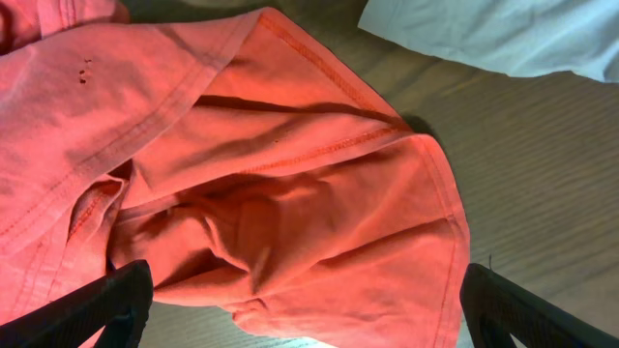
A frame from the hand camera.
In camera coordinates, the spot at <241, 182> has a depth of 22.1 cm.
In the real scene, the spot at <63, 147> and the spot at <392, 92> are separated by 20.1 cm, point to point.
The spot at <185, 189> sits 20.7 cm from the camera.
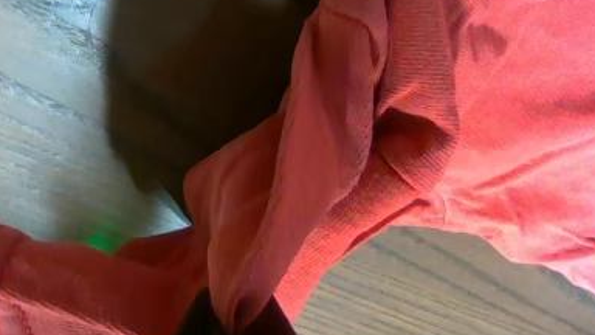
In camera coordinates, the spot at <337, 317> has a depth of 25.4 cm.
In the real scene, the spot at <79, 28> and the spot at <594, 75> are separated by 16.2 cm, point to point.
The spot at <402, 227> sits 21.4 cm from the camera.
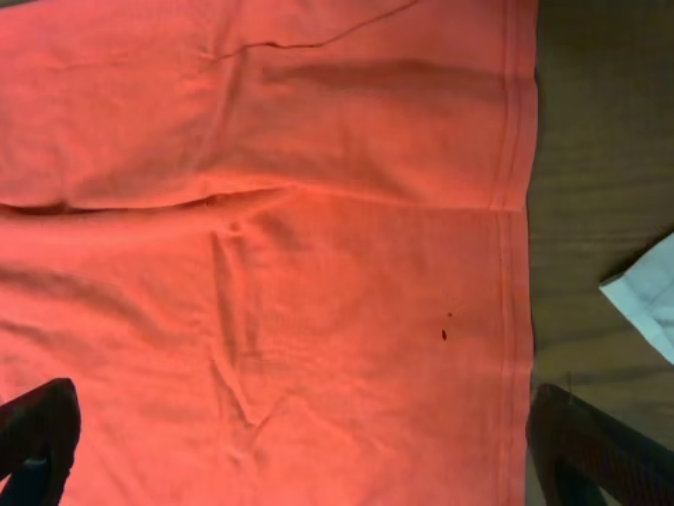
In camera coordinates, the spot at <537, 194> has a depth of 23.5 cm.
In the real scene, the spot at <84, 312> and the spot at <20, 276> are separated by 5.2 cm, point to point.
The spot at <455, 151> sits 23.6 cm from the camera.
